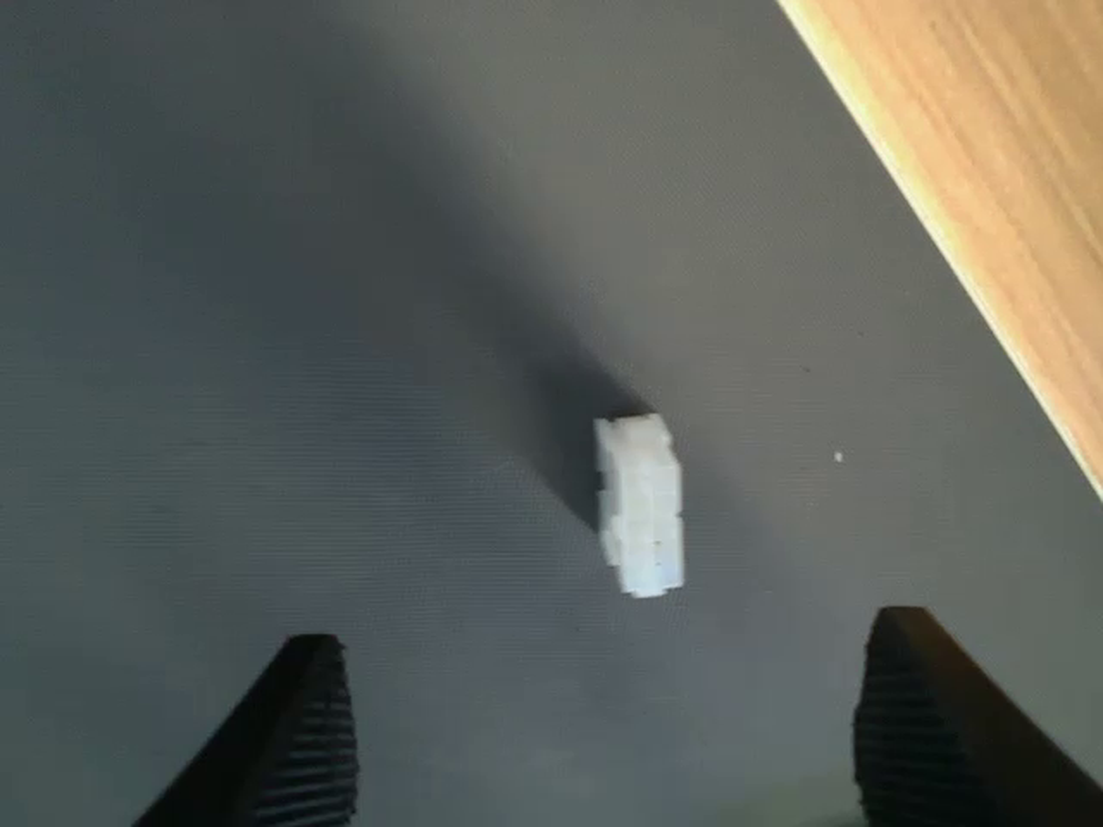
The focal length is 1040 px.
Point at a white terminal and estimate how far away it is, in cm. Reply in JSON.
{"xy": [641, 495], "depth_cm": 18.7}
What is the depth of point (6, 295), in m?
0.17
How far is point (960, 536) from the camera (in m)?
0.21
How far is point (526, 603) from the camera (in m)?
0.20
